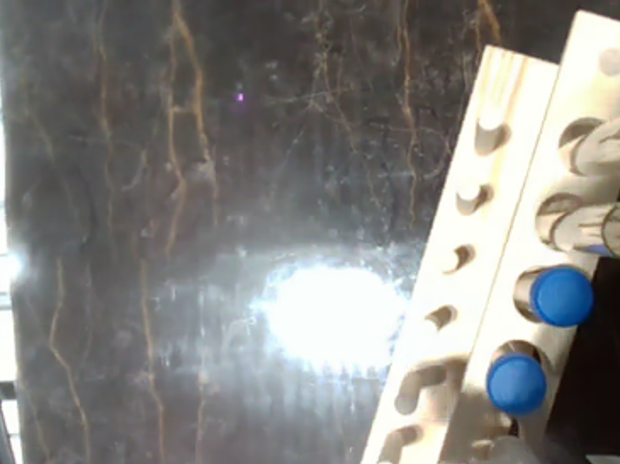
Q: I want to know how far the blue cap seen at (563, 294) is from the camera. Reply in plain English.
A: The z-distance from the camera to the blue cap seen at (563, 294) is 26.1 centimeters.
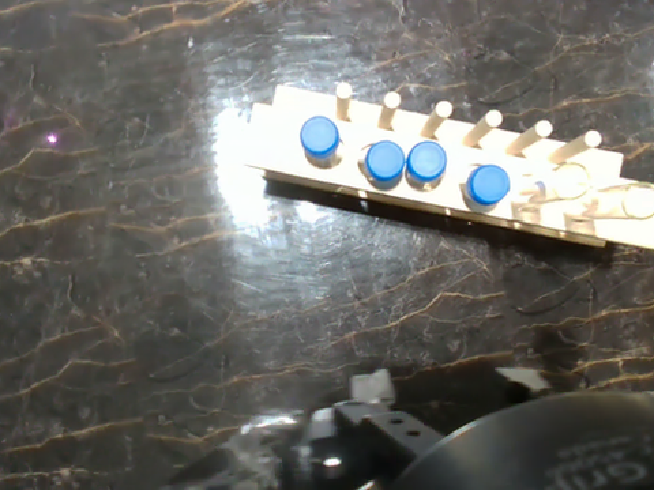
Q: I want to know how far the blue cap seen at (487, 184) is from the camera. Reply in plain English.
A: The z-distance from the camera to the blue cap seen at (487, 184) is 31.5 centimeters.
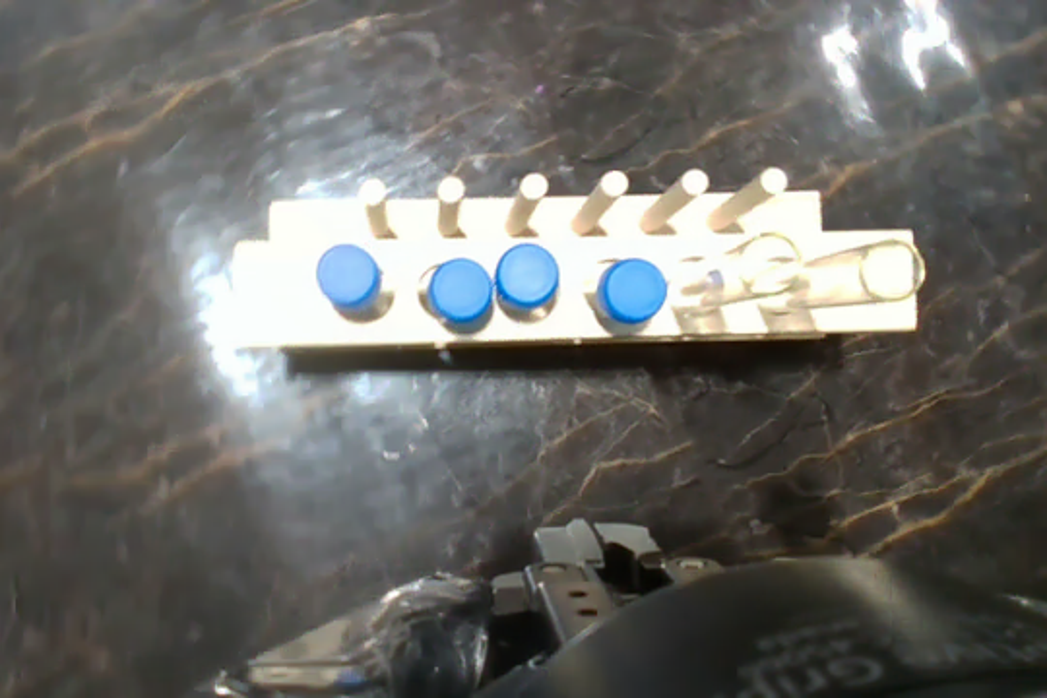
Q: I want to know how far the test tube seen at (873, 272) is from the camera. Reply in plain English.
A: The z-distance from the camera to the test tube seen at (873, 272) is 22.1 centimeters.
